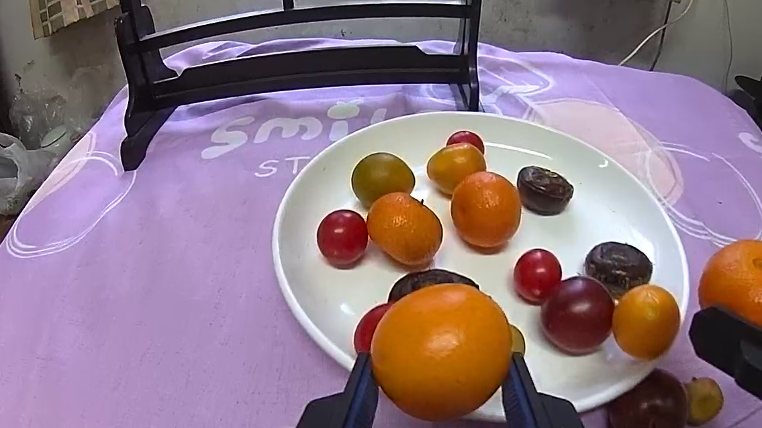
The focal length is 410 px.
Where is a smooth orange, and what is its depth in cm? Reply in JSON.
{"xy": [442, 352], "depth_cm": 9.9}
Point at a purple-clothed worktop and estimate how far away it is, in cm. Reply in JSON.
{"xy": [109, 305], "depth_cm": 20.9}
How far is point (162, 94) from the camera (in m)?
0.344
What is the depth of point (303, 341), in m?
0.215
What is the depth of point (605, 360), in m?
0.205
